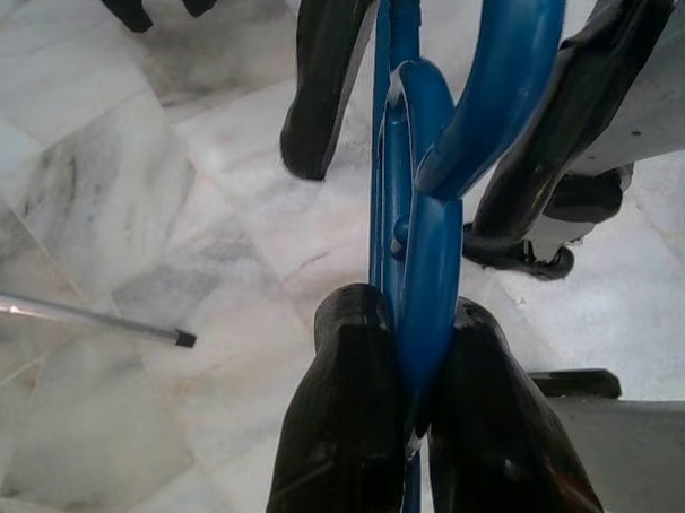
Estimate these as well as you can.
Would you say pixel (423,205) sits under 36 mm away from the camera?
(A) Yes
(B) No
(B)
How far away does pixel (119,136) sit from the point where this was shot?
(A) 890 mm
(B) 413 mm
(A)
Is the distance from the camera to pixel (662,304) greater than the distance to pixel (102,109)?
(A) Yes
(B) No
(B)
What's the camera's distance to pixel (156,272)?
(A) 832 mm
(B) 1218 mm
(A)
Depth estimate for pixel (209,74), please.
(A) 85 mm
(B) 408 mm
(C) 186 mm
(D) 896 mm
(D)
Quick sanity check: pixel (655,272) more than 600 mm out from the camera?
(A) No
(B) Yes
(B)
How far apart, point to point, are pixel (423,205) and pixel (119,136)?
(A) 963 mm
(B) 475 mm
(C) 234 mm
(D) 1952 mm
(A)
